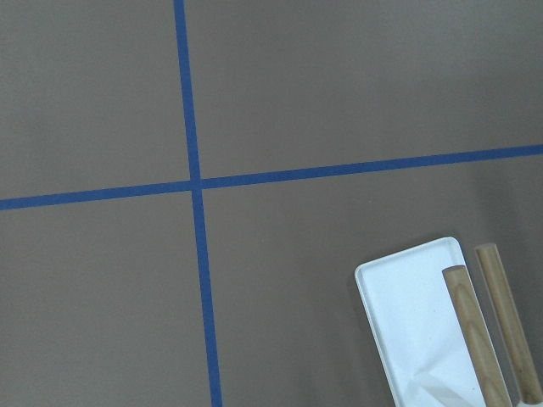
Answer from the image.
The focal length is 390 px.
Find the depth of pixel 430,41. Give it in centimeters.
40.1
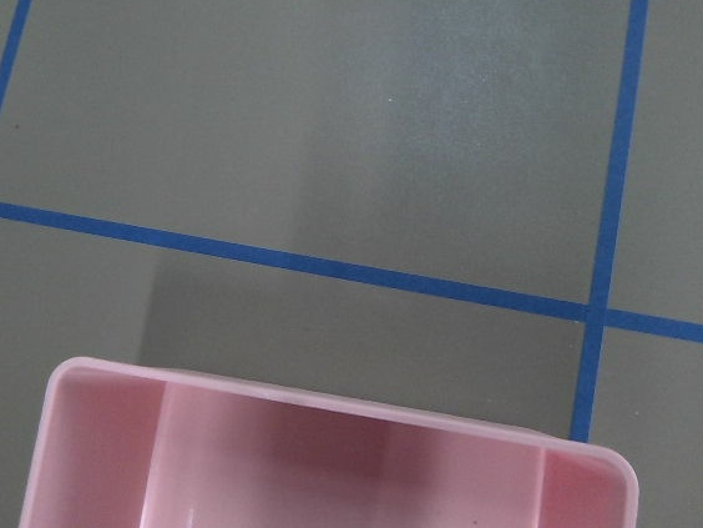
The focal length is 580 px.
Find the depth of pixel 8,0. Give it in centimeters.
39.7
